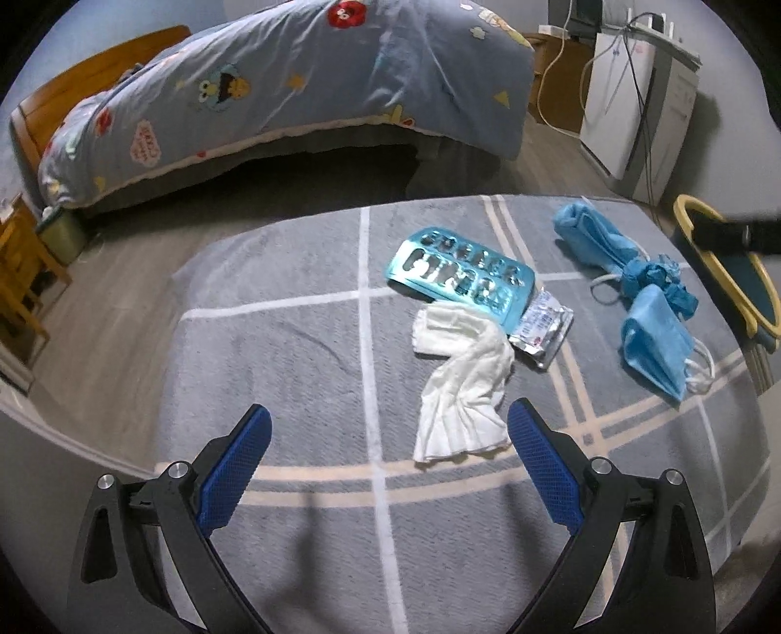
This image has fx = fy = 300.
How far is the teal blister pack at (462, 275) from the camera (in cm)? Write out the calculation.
Actual size ≈ 10.0 cm
Edges: (400, 246), (527, 305)
Size in pixels = √((527 − 400)² + (305 − 246)²) = 140 px
Depth = focal length × actual size / size in pixels = 300 × 10.0 / 140 = 21.4 cm
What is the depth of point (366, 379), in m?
0.172
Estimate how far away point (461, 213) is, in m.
0.254
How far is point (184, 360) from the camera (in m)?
0.179
